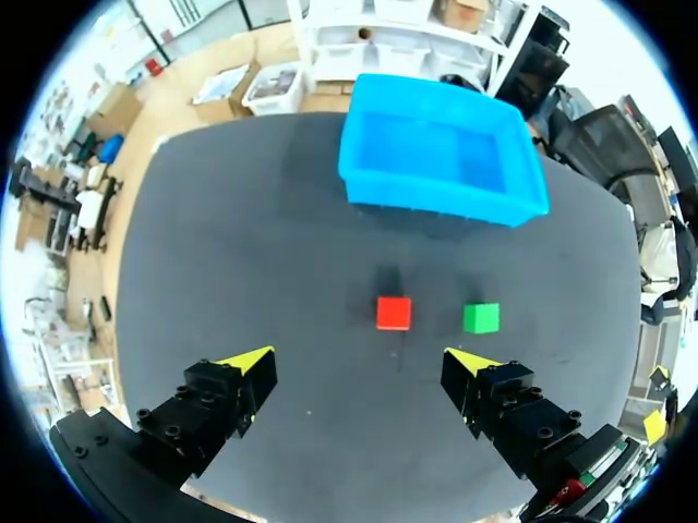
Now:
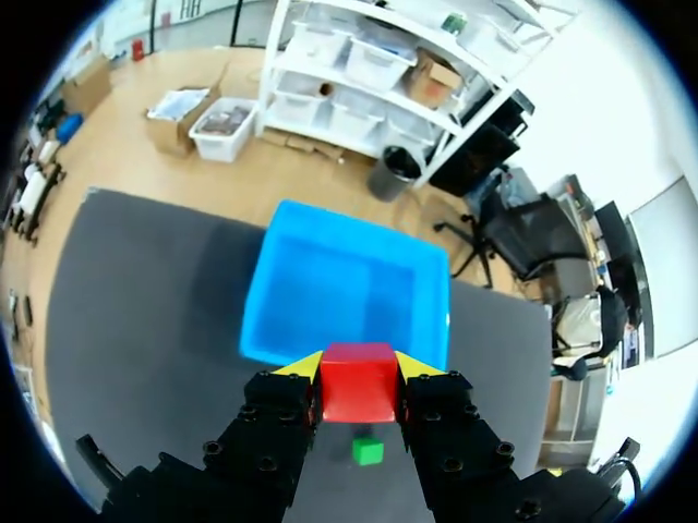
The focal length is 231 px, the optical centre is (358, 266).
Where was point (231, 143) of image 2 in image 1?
[288, 99]
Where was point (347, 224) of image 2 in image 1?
[422, 87]
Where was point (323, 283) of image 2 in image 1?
[412, 145]
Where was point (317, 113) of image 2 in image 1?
[364, 57]
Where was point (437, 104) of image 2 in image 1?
[476, 28]
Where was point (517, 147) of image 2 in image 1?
[566, 64]
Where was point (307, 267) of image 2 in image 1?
[393, 133]
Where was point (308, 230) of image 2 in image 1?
[388, 101]
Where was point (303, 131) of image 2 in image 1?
[356, 76]
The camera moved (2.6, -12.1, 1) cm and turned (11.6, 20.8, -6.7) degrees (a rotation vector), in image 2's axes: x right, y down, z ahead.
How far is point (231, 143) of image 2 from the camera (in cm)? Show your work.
In image 1: (288, 99)
Lens distortion: too large to triangulate
Estimated depth ≈ 94.6 cm
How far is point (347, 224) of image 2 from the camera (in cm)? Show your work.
In image 1: (422, 87)
Lens distortion: too large to triangulate
Estimated depth ≈ 26.5 cm
